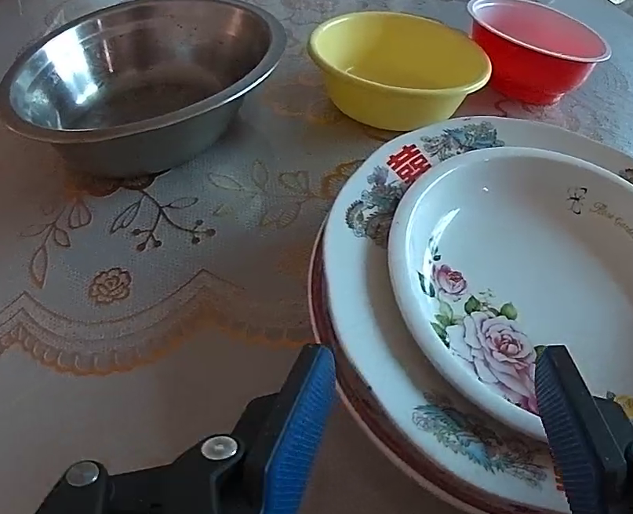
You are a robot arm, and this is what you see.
Find the distance between the round table located at (43, 424) and the camera. Reply in plain English.
It's 16.4 cm away.

does the yellow bowl located at (398, 71) sit closer to the lens than the red bowl located at (537, 56) does
no

Need depth of the point at (503, 114) from the camera. Reply in plain English.
Around 30.9 cm.

From this vantage point, how far off is the steel bowl located at (138, 80)? Reply in plain English.
I'd say 29.1 cm.

What is the depth value of the point at (373, 367)? Reply in plain English.
Its depth is about 14.3 cm.

Range to the point at (220, 180)? Reply in plain English.
Its depth is about 25.5 cm.

How far does the camera sit from the point at (51, 78)? Reply in plain English.
It's 25.3 cm away.

